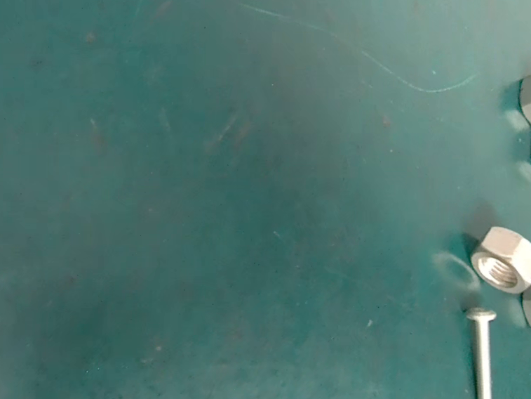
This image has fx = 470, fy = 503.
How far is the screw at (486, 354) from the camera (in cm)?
17.9
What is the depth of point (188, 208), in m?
0.145
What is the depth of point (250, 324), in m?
0.150
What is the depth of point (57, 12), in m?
0.133
